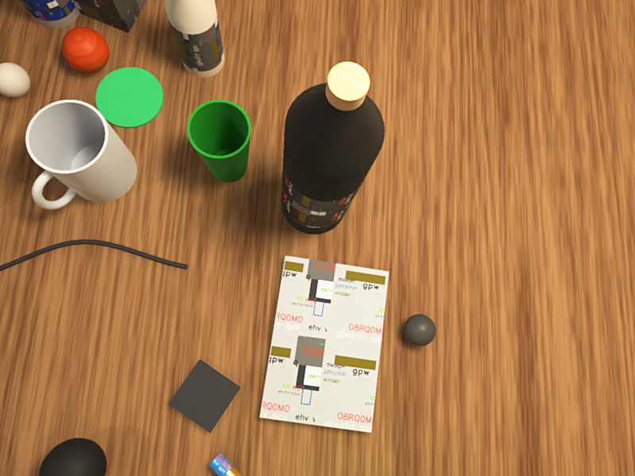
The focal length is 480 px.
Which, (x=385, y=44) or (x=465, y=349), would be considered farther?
(x=385, y=44)

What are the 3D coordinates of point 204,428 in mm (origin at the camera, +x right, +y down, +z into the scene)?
(-134, 226, 567)

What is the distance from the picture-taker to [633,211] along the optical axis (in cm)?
68.3

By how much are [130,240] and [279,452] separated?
12.67 inches

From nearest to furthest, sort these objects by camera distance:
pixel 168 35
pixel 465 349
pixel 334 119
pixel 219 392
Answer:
pixel 334 119, pixel 219 392, pixel 465 349, pixel 168 35

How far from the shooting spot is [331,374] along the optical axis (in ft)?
1.919

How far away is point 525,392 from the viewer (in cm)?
61.7

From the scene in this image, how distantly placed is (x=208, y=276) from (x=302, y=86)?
297mm

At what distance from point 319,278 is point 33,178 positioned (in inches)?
15.37

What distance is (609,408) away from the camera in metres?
0.622

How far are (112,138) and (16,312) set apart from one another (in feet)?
0.816

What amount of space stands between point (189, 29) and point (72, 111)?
16.5 centimetres

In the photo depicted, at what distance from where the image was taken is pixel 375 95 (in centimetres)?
68.6

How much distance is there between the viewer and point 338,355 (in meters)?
0.590

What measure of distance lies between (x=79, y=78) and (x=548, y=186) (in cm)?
66.7

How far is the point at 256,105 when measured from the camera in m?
0.667

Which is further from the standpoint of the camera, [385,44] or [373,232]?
[385,44]

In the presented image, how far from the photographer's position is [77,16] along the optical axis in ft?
2.194

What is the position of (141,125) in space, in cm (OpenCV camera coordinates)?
(-23.7, -15.1, 64.5)

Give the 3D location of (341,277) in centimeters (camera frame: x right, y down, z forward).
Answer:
(3.1, 5.0, 61.1)

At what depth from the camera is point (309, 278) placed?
1.991ft

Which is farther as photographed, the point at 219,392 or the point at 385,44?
the point at 385,44

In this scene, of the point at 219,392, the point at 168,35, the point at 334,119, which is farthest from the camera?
the point at 168,35
